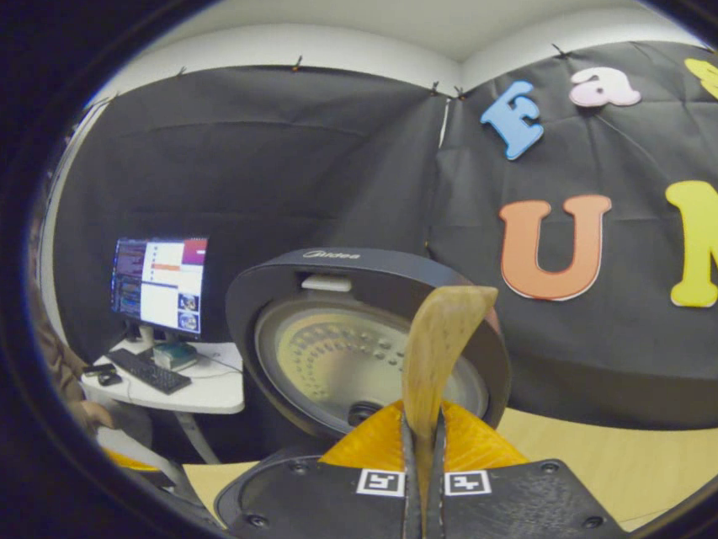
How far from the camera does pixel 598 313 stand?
0.442 m

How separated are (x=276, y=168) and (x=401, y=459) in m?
1.016

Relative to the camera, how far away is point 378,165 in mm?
965

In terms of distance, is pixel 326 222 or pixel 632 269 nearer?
pixel 632 269

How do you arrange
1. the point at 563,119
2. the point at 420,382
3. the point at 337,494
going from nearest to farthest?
the point at 337,494 < the point at 420,382 < the point at 563,119

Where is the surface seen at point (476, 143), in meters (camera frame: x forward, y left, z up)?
(0.879, -0.403, 0.554)

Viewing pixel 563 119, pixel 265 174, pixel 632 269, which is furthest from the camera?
pixel 265 174

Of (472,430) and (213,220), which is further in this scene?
(213,220)

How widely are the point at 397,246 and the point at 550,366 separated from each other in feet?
2.144

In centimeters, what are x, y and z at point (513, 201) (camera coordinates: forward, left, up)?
(70.1, -43.6, 24.1)

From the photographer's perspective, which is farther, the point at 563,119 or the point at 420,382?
the point at 563,119

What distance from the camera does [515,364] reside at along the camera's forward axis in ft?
2.055

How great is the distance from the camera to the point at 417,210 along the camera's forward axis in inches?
38.68

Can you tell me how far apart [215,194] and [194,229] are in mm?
173

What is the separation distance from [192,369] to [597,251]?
47.44 inches

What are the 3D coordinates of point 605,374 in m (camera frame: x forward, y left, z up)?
(0.395, -0.547, -0.261)

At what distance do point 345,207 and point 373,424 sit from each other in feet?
3.020

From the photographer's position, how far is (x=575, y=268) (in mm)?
513

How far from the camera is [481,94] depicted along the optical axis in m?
0.854

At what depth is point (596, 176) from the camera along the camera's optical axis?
0.466 meters

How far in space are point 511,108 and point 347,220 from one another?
2.458 feet

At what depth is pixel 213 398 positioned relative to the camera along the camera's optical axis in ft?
1.920

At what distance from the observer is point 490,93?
0.809 meters
